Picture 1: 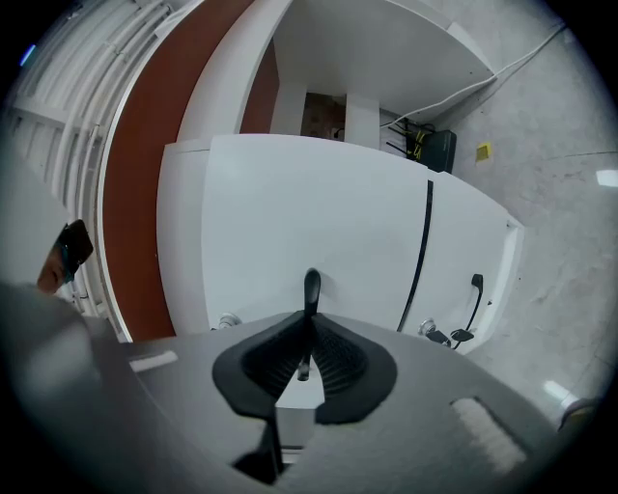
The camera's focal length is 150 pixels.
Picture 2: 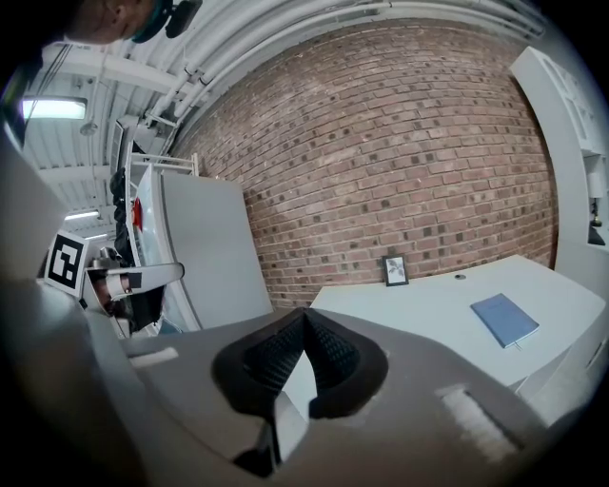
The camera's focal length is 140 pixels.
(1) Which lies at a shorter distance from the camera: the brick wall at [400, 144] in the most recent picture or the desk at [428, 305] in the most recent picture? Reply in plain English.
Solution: The desk, it seems.
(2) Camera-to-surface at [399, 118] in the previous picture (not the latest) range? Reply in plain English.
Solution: 21.3 in or so.
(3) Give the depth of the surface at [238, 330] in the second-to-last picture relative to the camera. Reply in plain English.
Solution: Roughly 2.7 in from the viewpoint.
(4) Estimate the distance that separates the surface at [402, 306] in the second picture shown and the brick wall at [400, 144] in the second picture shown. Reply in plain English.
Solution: Just about 28.5 in.
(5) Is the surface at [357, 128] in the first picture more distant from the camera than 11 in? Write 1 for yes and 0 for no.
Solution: 1
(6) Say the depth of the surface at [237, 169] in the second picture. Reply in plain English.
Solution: That's 36.3 in.
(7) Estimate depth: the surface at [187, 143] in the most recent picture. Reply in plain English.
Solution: Around 45.2 in.
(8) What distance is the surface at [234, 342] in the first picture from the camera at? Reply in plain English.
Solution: 2.3 in or so.
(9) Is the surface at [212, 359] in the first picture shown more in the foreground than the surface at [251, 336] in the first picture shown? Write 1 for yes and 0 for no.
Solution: 1
